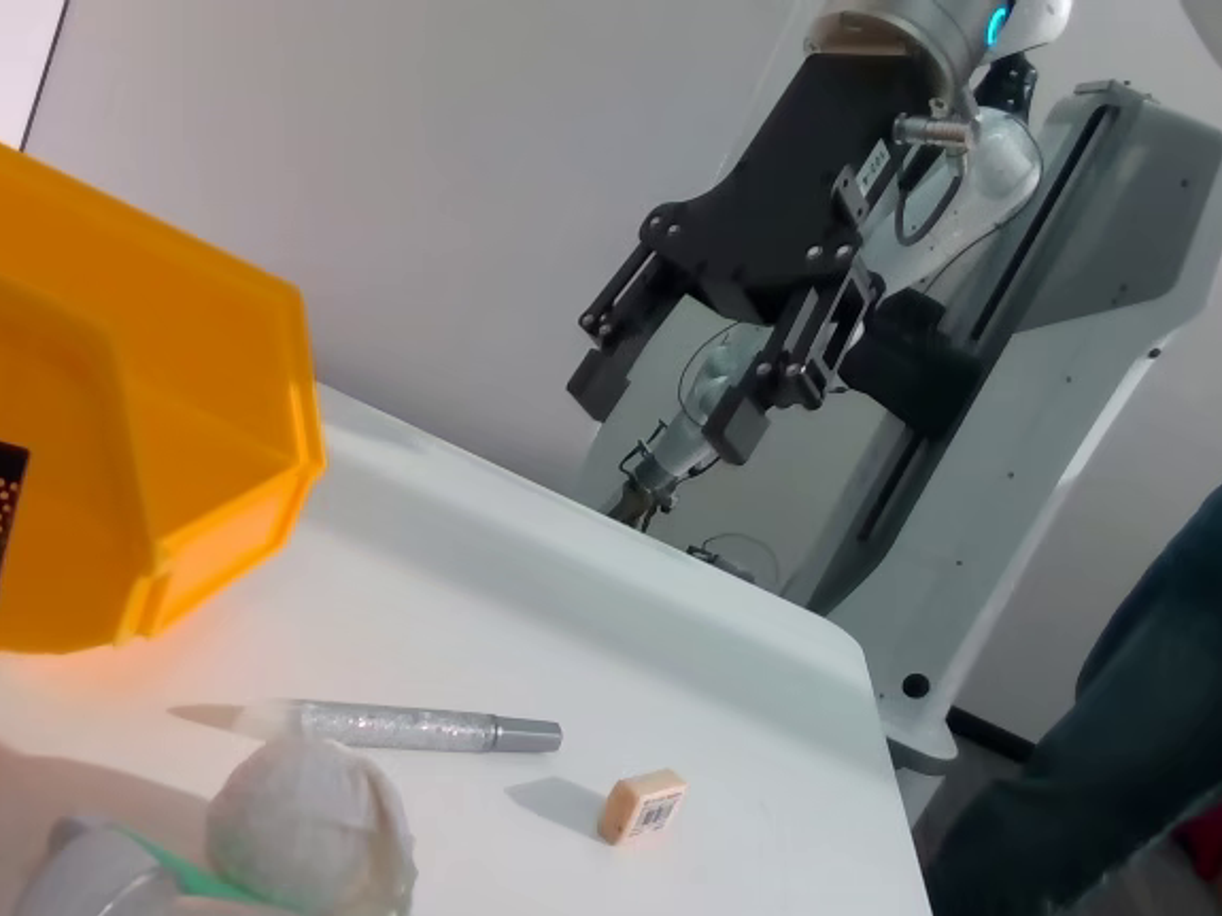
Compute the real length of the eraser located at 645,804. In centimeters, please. 3.6 centimetres
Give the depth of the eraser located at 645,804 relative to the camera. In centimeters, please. 46.3 centimetres
